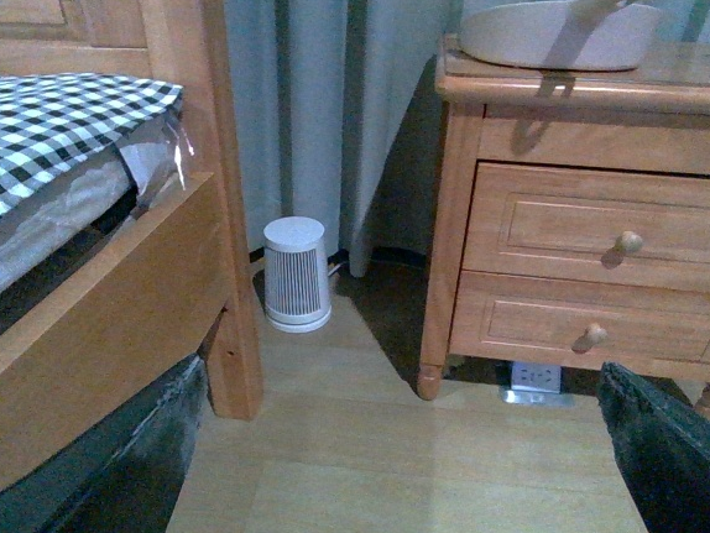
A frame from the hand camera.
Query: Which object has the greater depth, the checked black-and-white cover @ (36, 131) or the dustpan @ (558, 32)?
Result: The dustpan
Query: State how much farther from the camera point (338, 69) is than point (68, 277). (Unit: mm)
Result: About 472 mm
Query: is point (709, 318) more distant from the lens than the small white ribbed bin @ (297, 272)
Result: No
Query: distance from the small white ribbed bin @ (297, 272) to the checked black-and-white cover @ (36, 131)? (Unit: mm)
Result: About 578 mm
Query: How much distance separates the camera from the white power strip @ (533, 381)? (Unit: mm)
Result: About 785 mm
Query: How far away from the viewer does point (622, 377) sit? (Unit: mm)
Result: About 96 mm
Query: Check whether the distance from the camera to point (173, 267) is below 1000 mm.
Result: Yes
